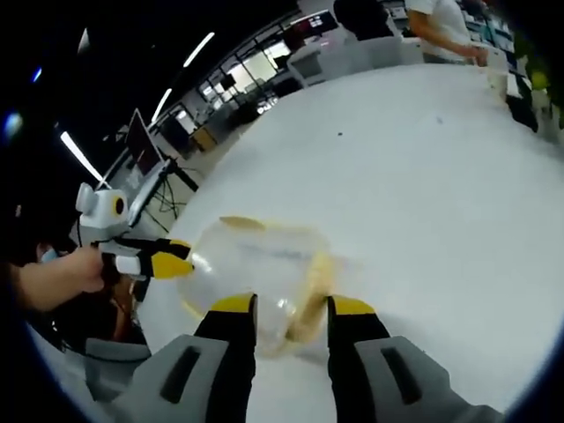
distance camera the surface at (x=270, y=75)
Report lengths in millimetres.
4017 mm
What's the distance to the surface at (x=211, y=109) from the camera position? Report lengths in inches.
175.6 in
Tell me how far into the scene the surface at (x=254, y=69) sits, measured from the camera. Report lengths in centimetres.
386.3 cm
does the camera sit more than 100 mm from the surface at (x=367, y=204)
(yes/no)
yes
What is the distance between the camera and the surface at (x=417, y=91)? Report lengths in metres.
0.315 m
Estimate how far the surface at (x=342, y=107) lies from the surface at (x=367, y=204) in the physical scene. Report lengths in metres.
0.357 m
